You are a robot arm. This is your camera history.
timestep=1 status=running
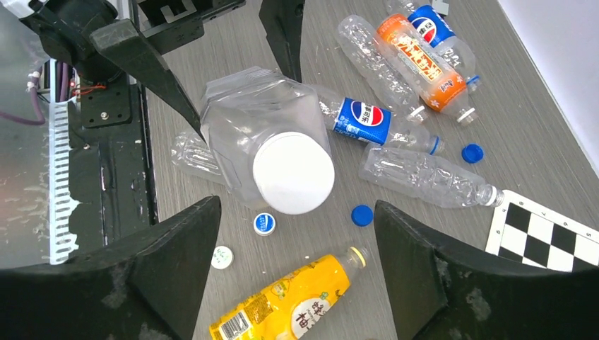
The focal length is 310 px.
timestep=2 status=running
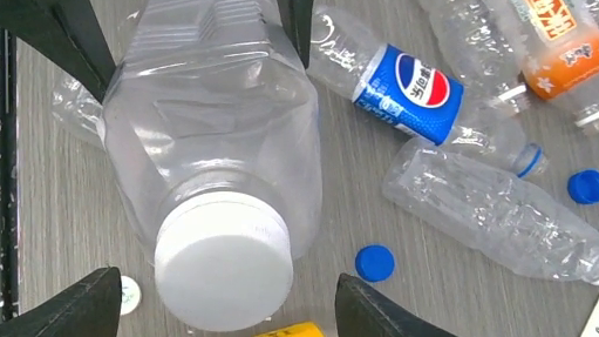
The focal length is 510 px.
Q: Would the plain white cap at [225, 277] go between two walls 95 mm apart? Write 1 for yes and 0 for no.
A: 1
